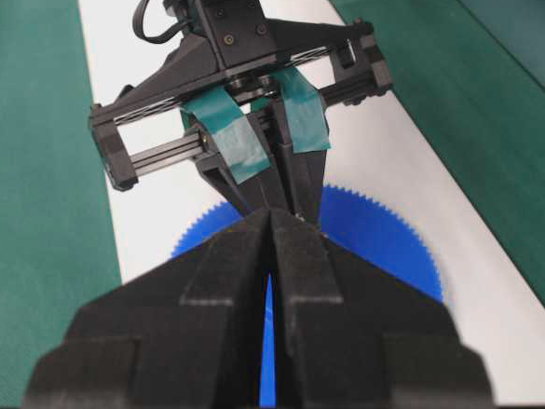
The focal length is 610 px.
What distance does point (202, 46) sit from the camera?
249 mm

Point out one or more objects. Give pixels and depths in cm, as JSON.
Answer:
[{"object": "large gear", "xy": [379, 240], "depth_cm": 32.8}]

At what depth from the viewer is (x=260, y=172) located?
261mm

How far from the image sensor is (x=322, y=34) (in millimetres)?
275

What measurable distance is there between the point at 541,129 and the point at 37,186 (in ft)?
1.075

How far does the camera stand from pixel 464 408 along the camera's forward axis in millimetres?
65

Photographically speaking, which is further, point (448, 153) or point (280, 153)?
point (448, 153)

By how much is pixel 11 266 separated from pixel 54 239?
27 mm

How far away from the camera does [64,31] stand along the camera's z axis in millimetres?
494

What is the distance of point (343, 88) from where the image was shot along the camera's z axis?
290 mm

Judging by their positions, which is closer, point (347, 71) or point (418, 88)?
point (347, 71)

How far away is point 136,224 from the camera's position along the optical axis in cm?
35.8

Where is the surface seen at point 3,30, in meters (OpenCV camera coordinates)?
(-0.218, -0.141, 0.492)

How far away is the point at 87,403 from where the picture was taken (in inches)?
2.52

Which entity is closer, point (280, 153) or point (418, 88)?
point (280, 153)

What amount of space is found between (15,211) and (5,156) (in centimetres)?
5.2

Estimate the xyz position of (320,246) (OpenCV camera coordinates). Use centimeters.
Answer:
(0.9, 0.8, 11.3)
